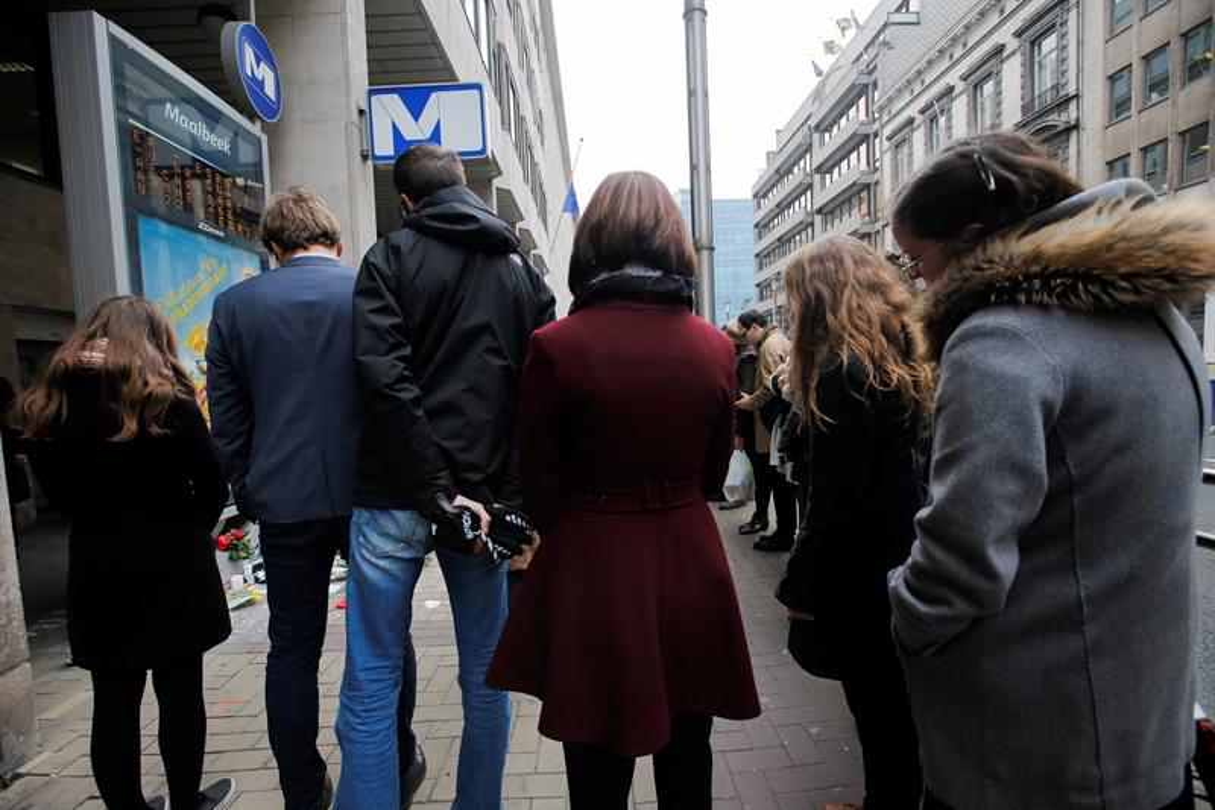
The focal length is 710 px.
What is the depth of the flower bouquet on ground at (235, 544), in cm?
513.7
